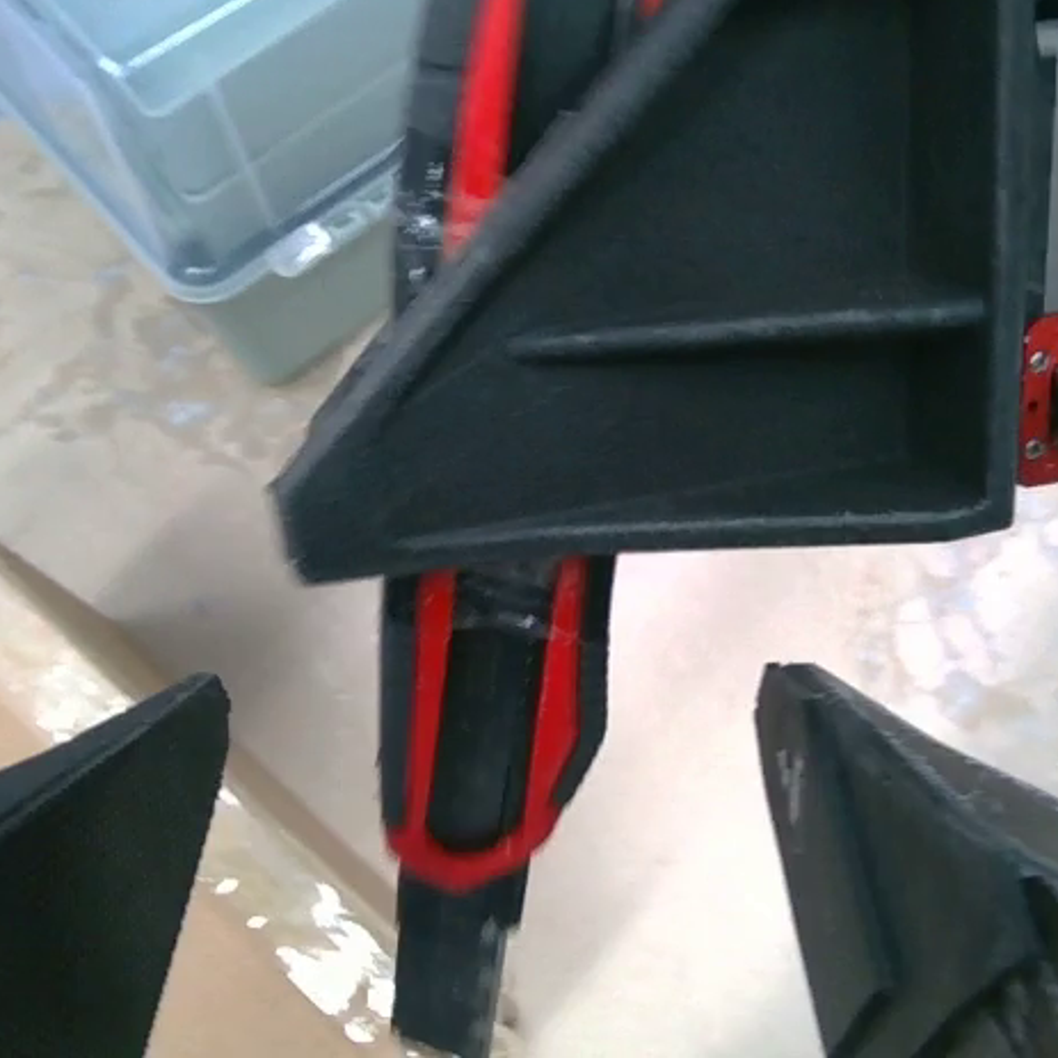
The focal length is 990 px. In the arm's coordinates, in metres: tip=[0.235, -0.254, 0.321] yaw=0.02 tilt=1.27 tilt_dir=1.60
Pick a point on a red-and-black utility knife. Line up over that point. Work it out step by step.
Red-and-black utility knife: pixel (492, 629)
Going straight down, the gripper lands at: (506, 679)
Error right in the image ≈ 0.000 m
Error up in the image ≈ 0.001 m
Image right, in the arm's axes = (cos(yaw), sin(yaw)) = (cos(0.02), sin(0.02)) = (1.000, 0.020)
Image up, in the arm's axes = (-sin(yaw), cos(yaw)) = (-0.020, 1.000)
Move = error right · image right + error up · image up = 0.000 · (1.000, 0.020) + 0.001 · (-0.020, 1.000) = (0.000, 0.001) m
Goal = tip + move = (0.235, -0.254) + (0.000, 0.001) = (0.235, -0.253) m
Distance to move = √(0.000² + 0.001²) = 0.001 m
Already lined up (within 0.02 m)? 0.001 < 0.02, so yes
